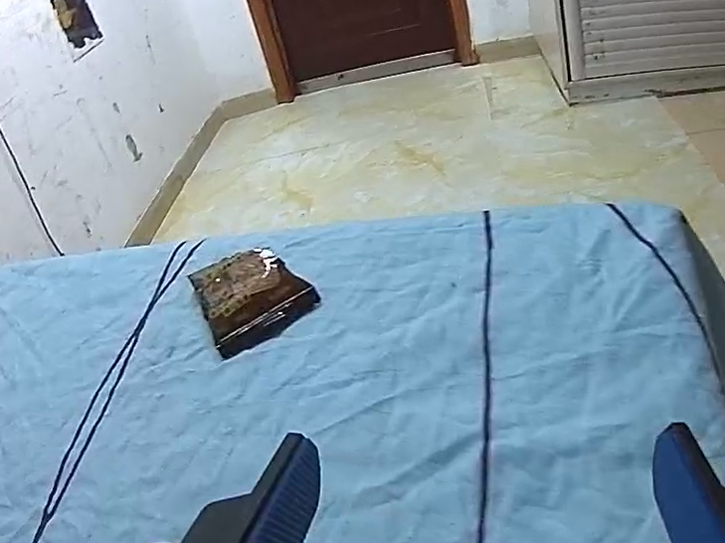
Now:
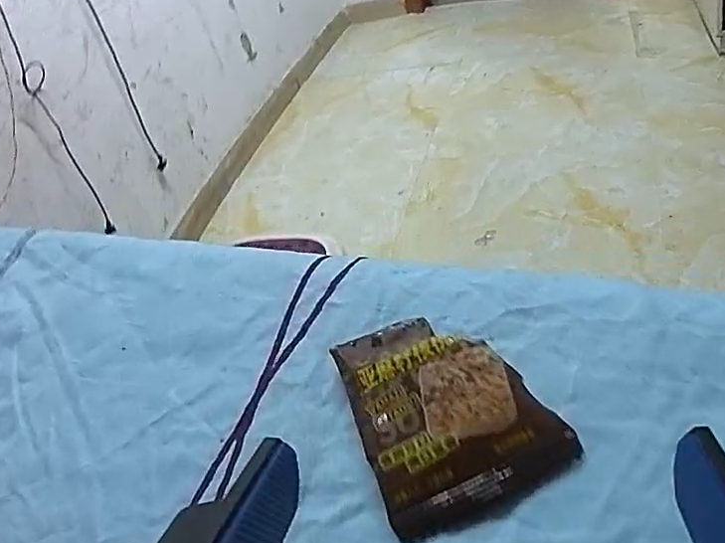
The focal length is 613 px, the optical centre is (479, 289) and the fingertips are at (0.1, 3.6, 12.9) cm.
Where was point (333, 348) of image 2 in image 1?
[190, 275]
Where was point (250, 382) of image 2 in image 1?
[141, 308]
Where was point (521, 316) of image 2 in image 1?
[294, 246]
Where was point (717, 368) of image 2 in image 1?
[403, 249]
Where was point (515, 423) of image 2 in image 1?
[278, 284]
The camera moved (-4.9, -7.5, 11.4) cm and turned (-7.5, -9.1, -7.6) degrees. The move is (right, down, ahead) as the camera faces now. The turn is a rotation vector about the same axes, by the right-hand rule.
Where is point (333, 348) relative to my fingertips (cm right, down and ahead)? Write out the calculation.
Match in image 1: (190, 275)
Lens distortion: large, but it has little effect on this depth
Corrected for the turn = (190, 275) rotated by (7.5, 9.1, 7.6) degrees = (307, 167)
Shift in y = 167 − 348 = -181 px
Pixels from centre = 167 − 289 = -122 px
Depth = (focal length × move down − pixels from centre × move ahead) / shift = (613 × (-7.5) − (-122) × 11.4) / (-181) = (-4597.5 − (-1390.8)) / (-181) = -3206.7 / (-181) = 17.7 cm
Right of the camera = (x − centre x) × depth / focal length = (333 − 479) × 17.7 / 613 = -4.2 cm
Down from the camera = (y − centre y) × depth / focal length = (348 − 289) × 17.7 / 613 = 1.7 cm
Offset = (right, down, depth) − fingertips = (-4.2, 1.7, 17.7) − (0.1, 3.6, 12.9) = (-4.3, -1.9, 4.8) cm
Would closing now pinch that exact spot? no
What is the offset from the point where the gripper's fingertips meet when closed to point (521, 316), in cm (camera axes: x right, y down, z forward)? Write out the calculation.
Match in image 1: (294, 246)
Lens distortion: small
Corrected for the turn = (294, 246) rotated by (7.5, 9.1, 7.6) degrees = (406, 149)
Shift in y = 149 − 316 = -167 px
Pixels from centre = 149 − 289 = -140 px
Depth = (focal length × move down − pixels from centre × move ahead) / shift = (613 × (-7.5) − (-140) × 11.4) / (-167) = (-4597.5 − (-1596)) / (-167) = -3001.5 / (-167) = 18.0 cm
Right of the camera = (x − centre x) × depth / focal length = (521 − 479) × 18.0 / 613 = 1.2 cm
Down from the camera = (y − centre y) × depth / focal length = (316 − 289) × 18.0 / 613 = 0.8 cm
Offset = (right, down, depth) − fingertips = (1.2, 0.8, 18.0) − (0.1, 3.6, 12.9) = (1.1, -2.8, 5.1) cm
Would closing now pinch that exact spot? no
